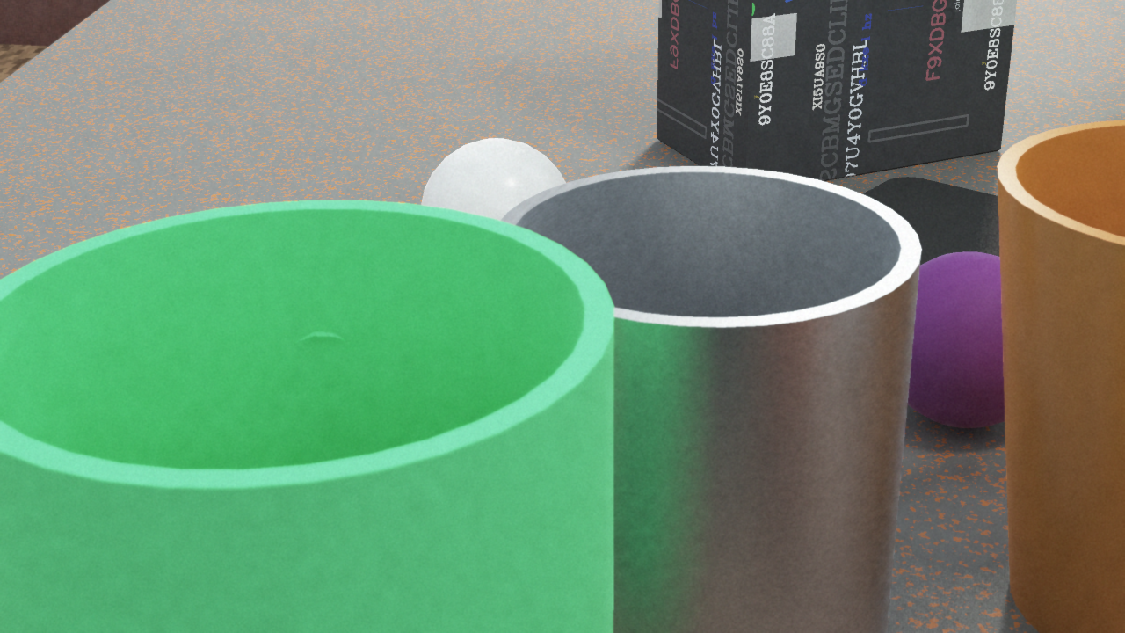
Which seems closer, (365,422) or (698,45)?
(365,422)

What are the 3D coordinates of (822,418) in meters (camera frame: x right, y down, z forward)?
(0.038, 0.015, 0.231)

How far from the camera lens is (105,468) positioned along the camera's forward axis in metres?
0.135

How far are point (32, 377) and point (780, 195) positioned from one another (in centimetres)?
14.3

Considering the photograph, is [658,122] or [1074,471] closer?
[1074,471]

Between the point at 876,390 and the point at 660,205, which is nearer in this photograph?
the point at 876,390

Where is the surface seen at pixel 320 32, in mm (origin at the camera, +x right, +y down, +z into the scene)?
(-104, -122, 680)

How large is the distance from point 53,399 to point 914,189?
34.0 centimetres

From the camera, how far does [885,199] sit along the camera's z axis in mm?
466

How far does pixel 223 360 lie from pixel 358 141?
359 millimetres

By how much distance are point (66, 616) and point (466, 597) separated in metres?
0.036

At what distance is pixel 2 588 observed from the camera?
0.147 metres

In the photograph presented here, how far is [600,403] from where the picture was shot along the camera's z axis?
0.155 meters

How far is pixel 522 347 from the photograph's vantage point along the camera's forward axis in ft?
0.608

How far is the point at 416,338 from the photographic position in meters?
0.195

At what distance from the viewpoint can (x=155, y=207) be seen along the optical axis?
0.490m

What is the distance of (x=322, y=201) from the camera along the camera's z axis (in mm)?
192
